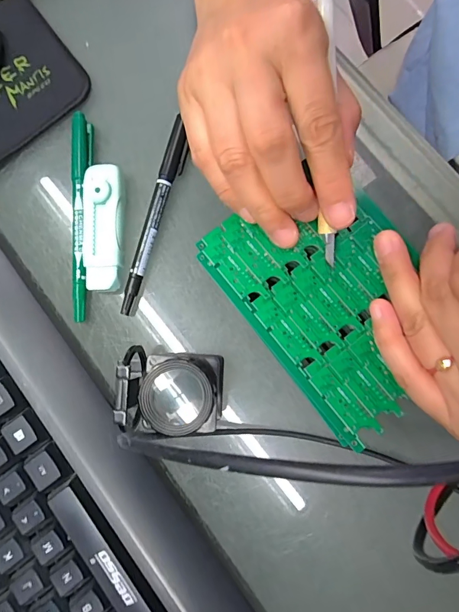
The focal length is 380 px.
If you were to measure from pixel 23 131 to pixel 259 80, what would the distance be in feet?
0.65

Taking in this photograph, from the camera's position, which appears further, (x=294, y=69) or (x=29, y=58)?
(x=29, y=58)

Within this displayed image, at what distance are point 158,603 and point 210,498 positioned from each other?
5.9cm

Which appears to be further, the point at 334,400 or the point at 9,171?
the point at 9,171

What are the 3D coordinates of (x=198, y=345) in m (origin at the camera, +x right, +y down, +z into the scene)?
(-0.020, 0.026, 0.249)

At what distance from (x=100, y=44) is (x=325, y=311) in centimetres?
25.4

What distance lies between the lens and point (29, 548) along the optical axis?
21.3 centimetres

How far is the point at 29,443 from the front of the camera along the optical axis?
8.67 inches

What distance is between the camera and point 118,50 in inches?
10.99

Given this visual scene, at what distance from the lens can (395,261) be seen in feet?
0.61

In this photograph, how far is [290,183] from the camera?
0.557 ft

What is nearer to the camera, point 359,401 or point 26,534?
point 359,401

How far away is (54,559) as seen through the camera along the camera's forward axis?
211 millimetres

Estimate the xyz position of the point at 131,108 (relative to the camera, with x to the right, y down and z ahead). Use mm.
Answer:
(-70, -142, 276)

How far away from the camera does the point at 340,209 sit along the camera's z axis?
178mm

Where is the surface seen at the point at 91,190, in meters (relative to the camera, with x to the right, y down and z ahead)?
(-0.088, -0.074, 0.247)

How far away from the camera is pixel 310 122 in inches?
6.52

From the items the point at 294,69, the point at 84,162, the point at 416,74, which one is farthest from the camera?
the point at 416,74

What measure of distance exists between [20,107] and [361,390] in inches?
11.73

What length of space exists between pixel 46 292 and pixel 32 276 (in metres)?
0.02

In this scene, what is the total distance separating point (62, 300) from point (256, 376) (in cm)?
14.0

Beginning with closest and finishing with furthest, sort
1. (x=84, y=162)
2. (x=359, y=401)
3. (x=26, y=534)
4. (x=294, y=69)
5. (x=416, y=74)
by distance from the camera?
(x=294, y=69) → (x=359, y=401) → (x=26, y=534) → (x=84, y=162) → (x=416, y=74)

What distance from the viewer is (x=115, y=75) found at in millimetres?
278
